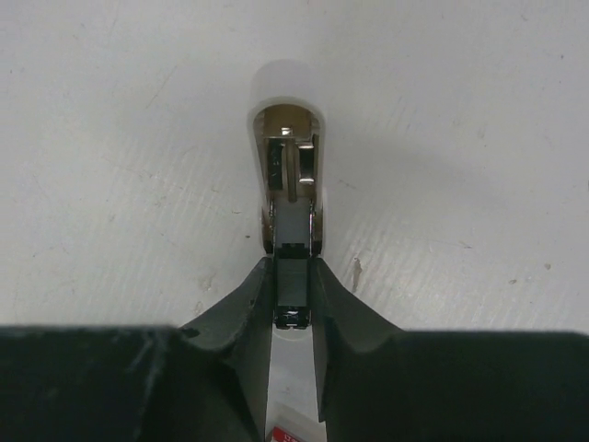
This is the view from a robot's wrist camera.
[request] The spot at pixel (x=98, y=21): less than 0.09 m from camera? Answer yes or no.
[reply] No
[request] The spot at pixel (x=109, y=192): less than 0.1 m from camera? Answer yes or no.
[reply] No
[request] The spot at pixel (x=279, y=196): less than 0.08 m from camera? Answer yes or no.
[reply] No
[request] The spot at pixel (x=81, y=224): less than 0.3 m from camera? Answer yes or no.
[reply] Yes
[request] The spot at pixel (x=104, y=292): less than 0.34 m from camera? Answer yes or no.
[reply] Yes
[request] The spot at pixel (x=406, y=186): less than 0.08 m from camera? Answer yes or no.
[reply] No
